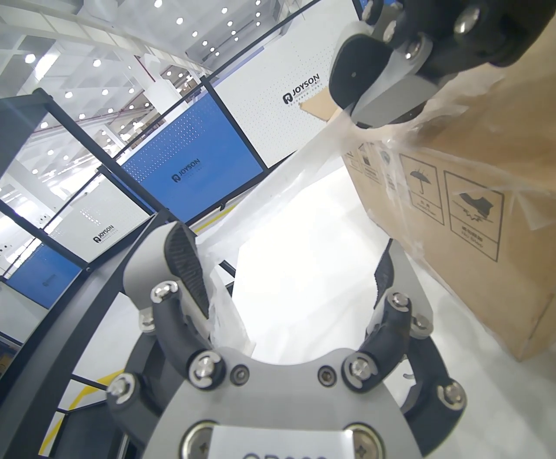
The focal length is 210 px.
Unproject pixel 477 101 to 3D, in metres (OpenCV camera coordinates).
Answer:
(0.110, -0.073, 0.107)

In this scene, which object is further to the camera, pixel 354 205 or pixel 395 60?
pixel 354 205

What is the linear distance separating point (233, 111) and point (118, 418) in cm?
237.4

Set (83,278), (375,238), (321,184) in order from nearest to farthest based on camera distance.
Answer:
(375,238)
(321,184)
(83,278)

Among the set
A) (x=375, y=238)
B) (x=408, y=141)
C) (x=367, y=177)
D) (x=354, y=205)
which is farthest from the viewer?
(x=354, y=205)

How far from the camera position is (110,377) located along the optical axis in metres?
1.354

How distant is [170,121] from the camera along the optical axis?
201.3 cm

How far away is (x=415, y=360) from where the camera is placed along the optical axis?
7.4 cm

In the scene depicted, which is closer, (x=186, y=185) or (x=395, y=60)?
(x=395, y=60)

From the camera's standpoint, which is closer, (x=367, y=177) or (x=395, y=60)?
(x=395, y=60)

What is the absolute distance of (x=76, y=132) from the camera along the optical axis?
0.419m

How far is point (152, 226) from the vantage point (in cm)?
48.7

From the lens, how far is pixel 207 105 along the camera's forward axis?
1.973 meters

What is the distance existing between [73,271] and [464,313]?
3874 mm

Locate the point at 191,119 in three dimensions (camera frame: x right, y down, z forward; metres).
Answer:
(-0.922, -1.097, 2.022)

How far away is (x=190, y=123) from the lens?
2.038m

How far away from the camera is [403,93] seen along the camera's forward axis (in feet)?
0.289

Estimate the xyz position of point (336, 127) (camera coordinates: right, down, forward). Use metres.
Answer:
(0.033, -0.064, 0.129)

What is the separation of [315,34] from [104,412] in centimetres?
312.0

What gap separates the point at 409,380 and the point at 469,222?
5.79 inches

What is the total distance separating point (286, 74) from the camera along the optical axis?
1905 millimetres

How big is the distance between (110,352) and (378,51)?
2.334m

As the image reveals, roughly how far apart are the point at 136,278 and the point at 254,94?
2.326m
